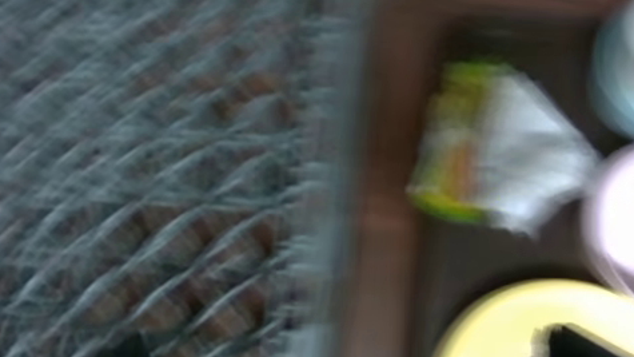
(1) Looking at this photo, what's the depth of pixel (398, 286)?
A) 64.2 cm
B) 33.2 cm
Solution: B) 33.2 cm
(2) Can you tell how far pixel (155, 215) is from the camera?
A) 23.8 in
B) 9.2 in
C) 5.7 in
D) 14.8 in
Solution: D) 14.8 in
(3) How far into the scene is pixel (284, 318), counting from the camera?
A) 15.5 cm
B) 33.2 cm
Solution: B) 33.2 cm
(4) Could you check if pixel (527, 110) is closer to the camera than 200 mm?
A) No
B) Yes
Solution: A) No
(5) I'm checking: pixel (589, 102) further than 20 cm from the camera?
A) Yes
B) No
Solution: A) Yes
